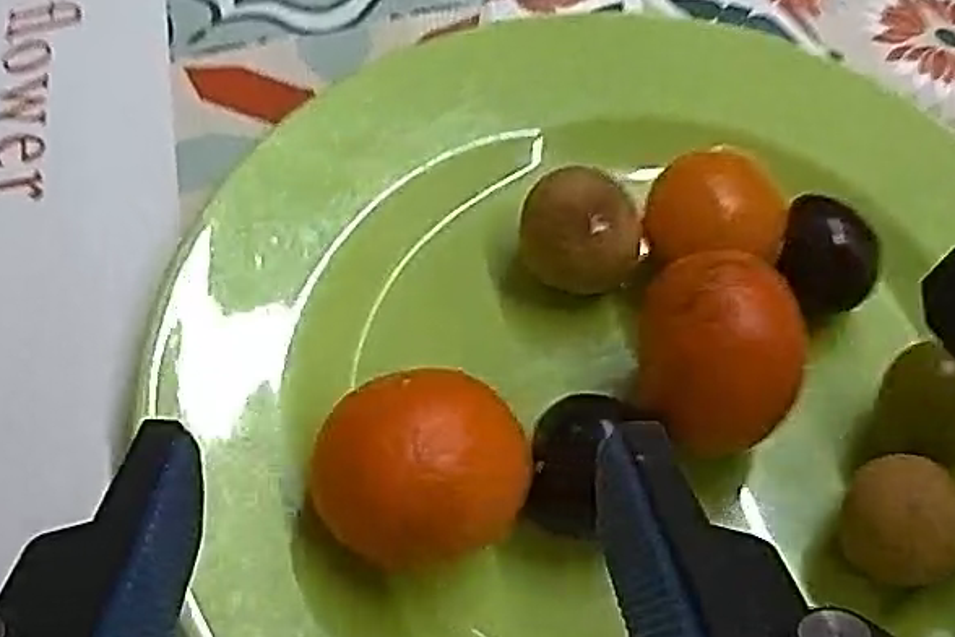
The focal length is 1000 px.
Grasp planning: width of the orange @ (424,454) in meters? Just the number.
0.039
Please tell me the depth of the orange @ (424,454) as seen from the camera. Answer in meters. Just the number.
0.163
